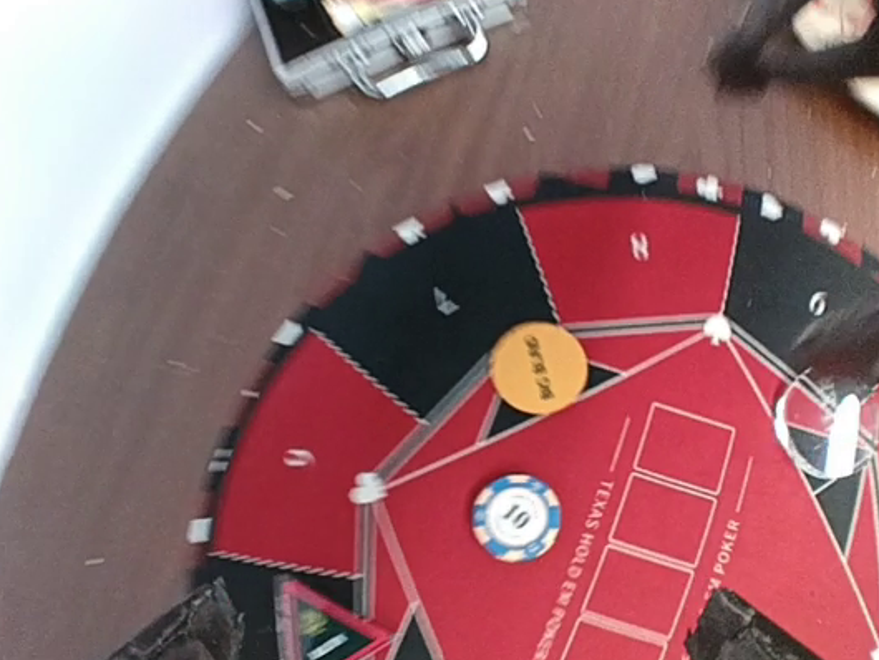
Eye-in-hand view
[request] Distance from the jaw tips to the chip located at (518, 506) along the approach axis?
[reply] 13.7 cm
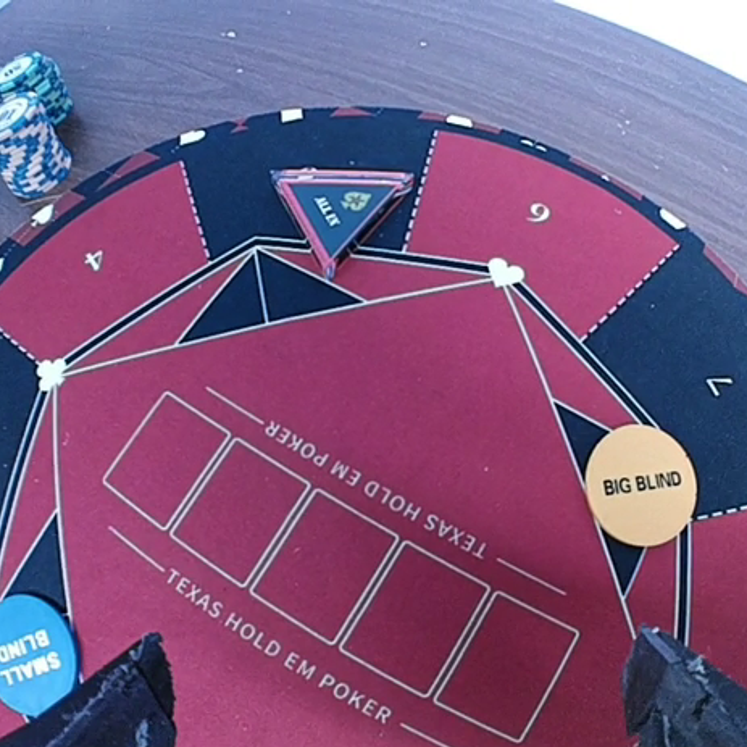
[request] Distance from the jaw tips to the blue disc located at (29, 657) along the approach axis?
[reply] 4.0 cm
